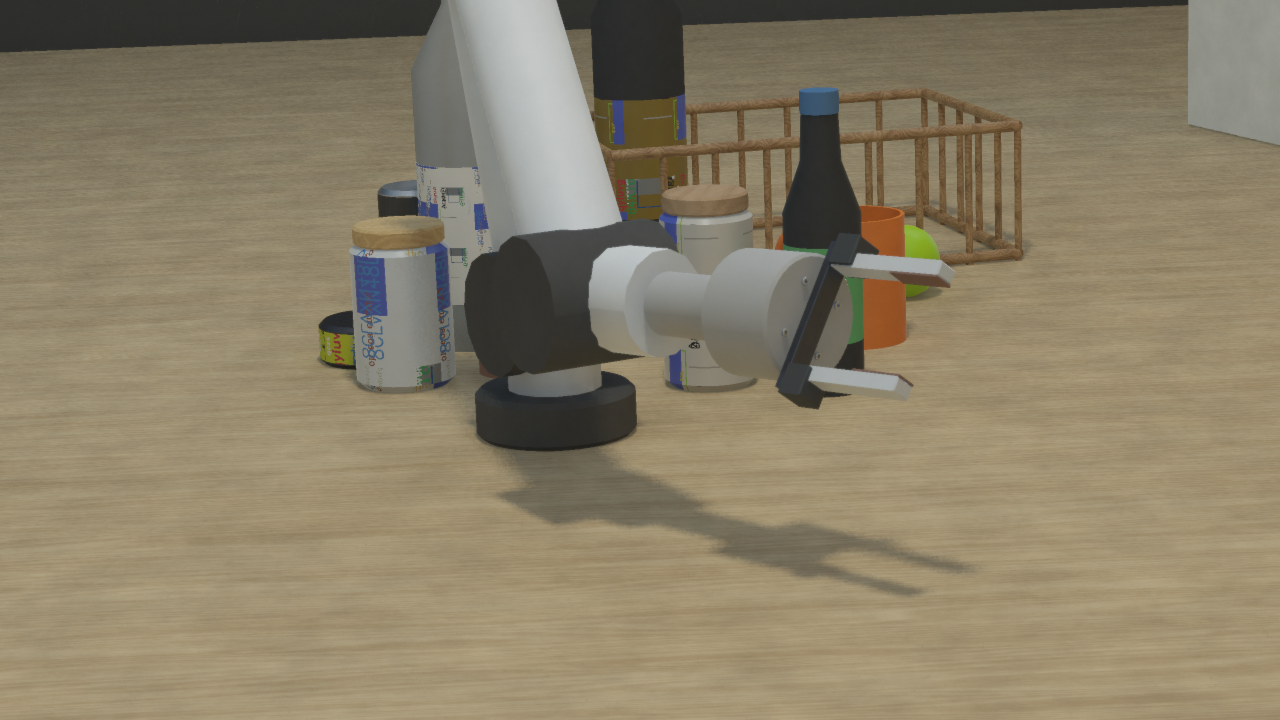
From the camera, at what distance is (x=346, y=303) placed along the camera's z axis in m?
2.565

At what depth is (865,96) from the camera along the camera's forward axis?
9.327 feet

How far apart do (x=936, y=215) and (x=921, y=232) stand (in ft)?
1.212

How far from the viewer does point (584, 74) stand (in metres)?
4.148

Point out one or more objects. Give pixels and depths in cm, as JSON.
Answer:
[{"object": "jar", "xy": [402, 304], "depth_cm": 219.2}]

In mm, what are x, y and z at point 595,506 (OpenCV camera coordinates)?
(-30, 97, 1873)

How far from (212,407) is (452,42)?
0.364 m

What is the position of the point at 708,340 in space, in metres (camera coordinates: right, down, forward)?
(0.041, -0.012, 1.708)

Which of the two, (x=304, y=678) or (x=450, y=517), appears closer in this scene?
(x=304, y=678)

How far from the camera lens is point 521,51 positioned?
6.318 feet

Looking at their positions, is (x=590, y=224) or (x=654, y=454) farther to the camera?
(x=654, y=454)

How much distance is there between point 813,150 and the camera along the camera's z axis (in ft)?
6.948

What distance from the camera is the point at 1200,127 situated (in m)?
3.409

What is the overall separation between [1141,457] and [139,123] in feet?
7.101

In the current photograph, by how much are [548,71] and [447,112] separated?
400 millimetres

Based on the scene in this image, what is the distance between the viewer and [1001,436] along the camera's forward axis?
2011 mm

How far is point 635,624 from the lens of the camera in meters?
1.627

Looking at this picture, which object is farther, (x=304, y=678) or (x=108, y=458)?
(x=108, y=458)
